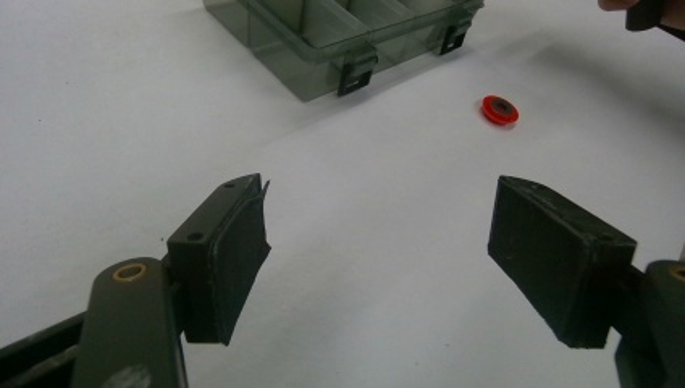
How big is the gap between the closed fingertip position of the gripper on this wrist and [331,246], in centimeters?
7.0

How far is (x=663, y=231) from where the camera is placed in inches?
9.33

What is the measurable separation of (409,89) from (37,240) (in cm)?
23.7

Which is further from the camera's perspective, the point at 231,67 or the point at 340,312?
the point at 231,67

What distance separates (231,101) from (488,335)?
19.4 cm

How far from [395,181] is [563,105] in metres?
0.196

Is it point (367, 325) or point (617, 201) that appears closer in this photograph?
point (367, 325)

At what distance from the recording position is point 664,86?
0.362 meters

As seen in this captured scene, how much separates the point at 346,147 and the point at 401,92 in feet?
0.250

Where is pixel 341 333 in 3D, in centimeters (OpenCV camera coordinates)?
(0.0, 6.1, 15.2)

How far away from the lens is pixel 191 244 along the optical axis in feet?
0.223

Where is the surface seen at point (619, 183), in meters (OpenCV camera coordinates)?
(0.204, -0.008, 0.257)

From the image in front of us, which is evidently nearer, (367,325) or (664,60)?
(367,325)

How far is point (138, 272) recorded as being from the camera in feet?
0.233

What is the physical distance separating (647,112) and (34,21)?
1.610 ft

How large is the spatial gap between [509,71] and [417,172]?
0.172 m

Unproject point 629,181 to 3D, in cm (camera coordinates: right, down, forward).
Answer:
(21.5, -0.9, 26.1)

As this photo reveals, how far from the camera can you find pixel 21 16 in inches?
8.65

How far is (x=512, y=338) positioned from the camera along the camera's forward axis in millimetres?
168

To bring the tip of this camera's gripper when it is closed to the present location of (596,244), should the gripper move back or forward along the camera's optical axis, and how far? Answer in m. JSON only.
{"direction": "back", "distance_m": 0.044}

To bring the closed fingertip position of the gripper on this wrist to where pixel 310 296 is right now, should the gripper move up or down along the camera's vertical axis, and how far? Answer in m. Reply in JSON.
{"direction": "down", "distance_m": 0.044}

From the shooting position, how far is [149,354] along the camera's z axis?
50 mm

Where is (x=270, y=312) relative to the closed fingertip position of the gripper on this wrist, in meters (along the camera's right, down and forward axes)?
(-0.041, 0.049, 0.039)

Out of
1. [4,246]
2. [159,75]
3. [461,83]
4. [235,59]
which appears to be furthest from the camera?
[461,83]

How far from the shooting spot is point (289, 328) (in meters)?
0.149

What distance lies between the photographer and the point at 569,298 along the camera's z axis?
0.073m

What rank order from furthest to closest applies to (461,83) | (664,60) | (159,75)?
(664,60) > (461,83) > (159,75)
